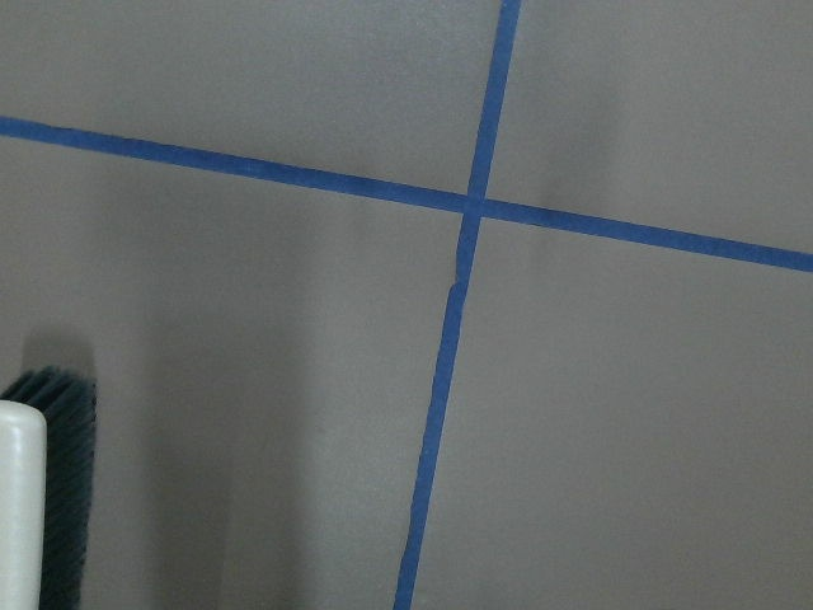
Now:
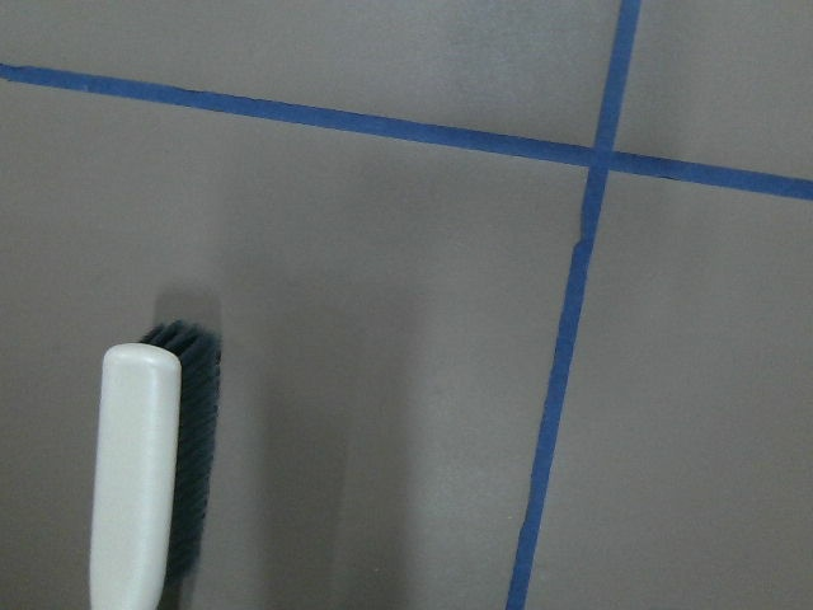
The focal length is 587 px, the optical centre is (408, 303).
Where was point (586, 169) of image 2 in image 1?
[460, 215]
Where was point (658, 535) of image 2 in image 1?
[529, 557]
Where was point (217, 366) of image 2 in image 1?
[93, 411]
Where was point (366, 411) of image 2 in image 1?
[249, 451]
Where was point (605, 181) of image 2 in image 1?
[478, 226]
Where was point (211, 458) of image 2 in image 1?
[88, 503]
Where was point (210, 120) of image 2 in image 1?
[78, 157]
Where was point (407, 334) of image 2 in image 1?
[289, 375]
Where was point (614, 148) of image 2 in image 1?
[486, 196]
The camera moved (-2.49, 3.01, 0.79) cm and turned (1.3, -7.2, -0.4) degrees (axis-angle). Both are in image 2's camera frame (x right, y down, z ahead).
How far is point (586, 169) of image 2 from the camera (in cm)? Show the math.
In image 1: (460, 215)
Lens distortion: small
With the camera's turn undone = (460, 215) rotated by (-1.3, 7.2, 0.4) degrees = (536, 228)
Disparity in y = 228 − 169 = 59 px
Pixels from centre = 228 − 303 = -75 px
Depth = (focal length × move down − pixels from centre × move ahead) ÷ disparity = (587 × 3.01 − (-75) × 0.79) ÷ 59 = (1766.87 − (-59.25)) ÷ 59 = 1826.12 ÷ 59 = 31.0 cm
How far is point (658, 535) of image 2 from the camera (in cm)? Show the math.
In image 1: (529, 557)
Lens distortion: small
With the camera's turn undone = (529, 557) rotated by (-1.3, 7.2, 0.4) degrees = (608, 583)
Disparity in x = 608 − 658 = -50 px
Pixels from centre = 608 − 408 = 200 px
Depth = (focal length × move right − pixels from centre × move ahead) ÷ disparity = (587 × (-2.49) − 200 × 0.79) ÷ (-50) = (-1461.63 − 158) ÷ (-50) = -1619.63 ÷ (-50) = 32.4 cm
